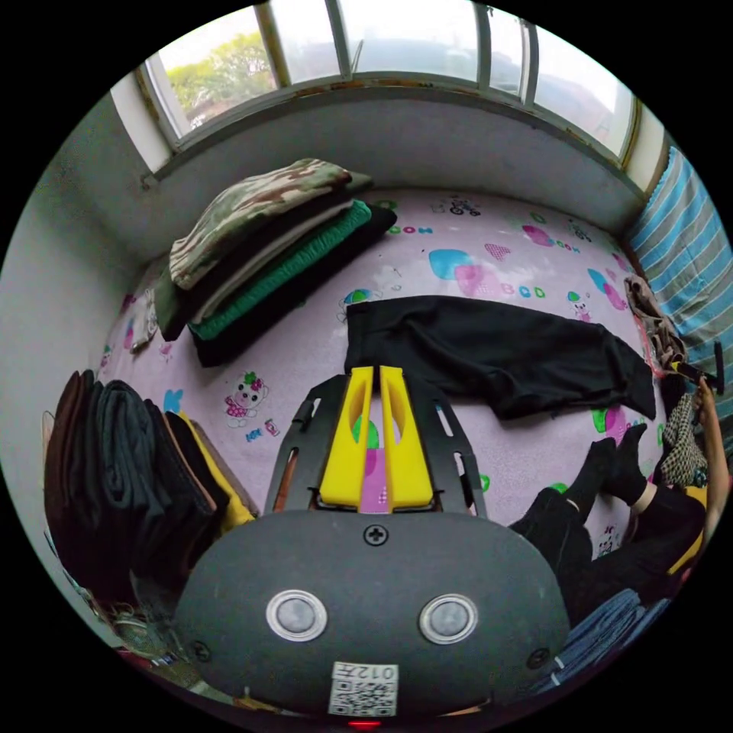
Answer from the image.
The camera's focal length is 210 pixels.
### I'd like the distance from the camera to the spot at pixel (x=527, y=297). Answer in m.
0.410 metres.

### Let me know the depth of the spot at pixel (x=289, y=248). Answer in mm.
353 millimetres.

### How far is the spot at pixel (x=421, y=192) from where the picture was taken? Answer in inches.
22.9 inches.

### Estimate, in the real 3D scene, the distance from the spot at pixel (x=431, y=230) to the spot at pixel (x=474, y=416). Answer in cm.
49.3 centimetres.

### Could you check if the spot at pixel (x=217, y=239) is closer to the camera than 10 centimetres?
No.

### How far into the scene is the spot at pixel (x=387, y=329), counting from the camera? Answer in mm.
372 millimetres.

